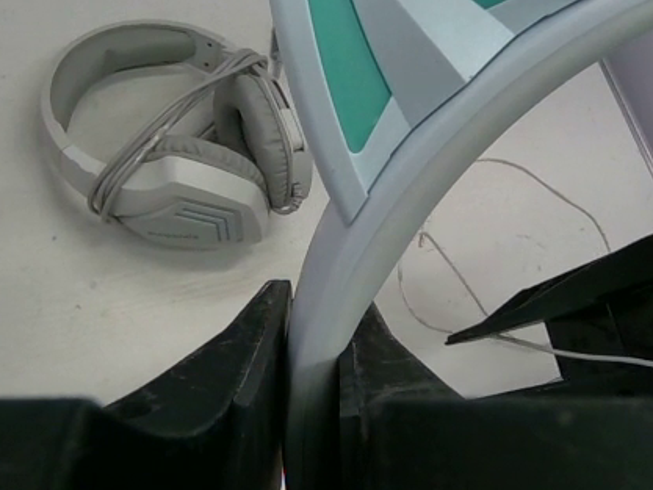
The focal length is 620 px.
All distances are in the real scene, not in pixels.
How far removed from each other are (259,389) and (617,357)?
0.916 feet

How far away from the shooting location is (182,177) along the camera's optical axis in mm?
415

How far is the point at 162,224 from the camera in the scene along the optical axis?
0.44m

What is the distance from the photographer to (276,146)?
44.2 centimetres

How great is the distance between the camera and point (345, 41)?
8.4cm

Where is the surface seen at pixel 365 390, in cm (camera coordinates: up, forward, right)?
(-1.9, 8.3, 0.5)

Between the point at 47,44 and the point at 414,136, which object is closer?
the point at 414,136

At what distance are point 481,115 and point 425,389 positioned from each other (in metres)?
0.04

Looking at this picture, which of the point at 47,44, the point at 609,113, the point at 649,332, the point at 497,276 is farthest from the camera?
the point at 609,113

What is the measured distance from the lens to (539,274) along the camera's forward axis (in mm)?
629

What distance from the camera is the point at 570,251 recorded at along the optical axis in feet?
2.15

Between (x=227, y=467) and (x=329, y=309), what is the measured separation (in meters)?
0.03

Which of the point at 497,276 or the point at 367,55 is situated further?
the point at 497,276

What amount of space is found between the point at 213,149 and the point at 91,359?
0.578 ft

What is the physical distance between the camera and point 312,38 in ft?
0.27

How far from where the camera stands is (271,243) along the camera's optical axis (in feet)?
1.73

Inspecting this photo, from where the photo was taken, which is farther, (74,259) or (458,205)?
(458,205)

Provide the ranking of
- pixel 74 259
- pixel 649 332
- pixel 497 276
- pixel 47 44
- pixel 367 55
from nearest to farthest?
pixel 367 55
pixel 649 332
pixel 74 259
pixel 47 44
pixel 497 276

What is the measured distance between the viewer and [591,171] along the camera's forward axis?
703mm

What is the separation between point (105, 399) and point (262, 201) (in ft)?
0.60

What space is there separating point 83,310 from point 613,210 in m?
0.57

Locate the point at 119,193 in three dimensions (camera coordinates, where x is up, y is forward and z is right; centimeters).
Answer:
(3.6, 42.3, -14.2)

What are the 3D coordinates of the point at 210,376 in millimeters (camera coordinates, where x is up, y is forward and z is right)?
(-19, 89, -17)
